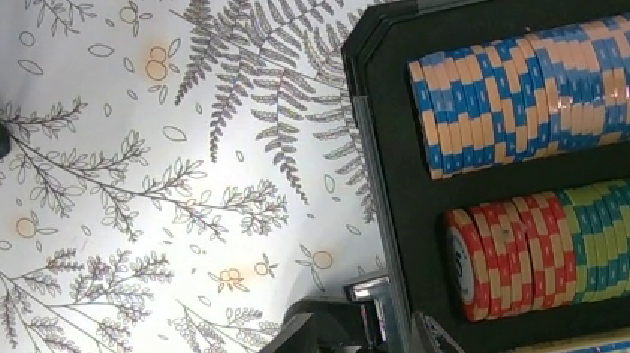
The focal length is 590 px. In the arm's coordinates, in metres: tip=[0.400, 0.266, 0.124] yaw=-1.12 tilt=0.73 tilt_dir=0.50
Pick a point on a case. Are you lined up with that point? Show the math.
Case: pixel (380, 124)
Spot straight below the gripper: (369, 284)
Gap right in the image ≈ 0.005 m
Gap up in the image ≈ 0.056 m
Image right, in the arm's axes = (cos(yaw), sin(yaw)) = (cos(-1.12), sin(-1.12)) = (0.436, -0.900)
Image up, in the arm's axes = (-sin(yaw), cos(yaw)) = (0.900, 0.436)
Move = gap right * image right + gap up * image up = 0.005 * (0.436, -0.900) + 0.056 * (0.900, 0.436) = (0.053, 0.020) m
New position = tip + move = (0.400, 0.266) + (0.053, 0.020) = (0.453, 0.286) m
Distance to move = sqrt(0.053^2 + 0.020^2) = 0.057 m
Lined up (within 0.02 m)? 0.057 >= 0.02, so no
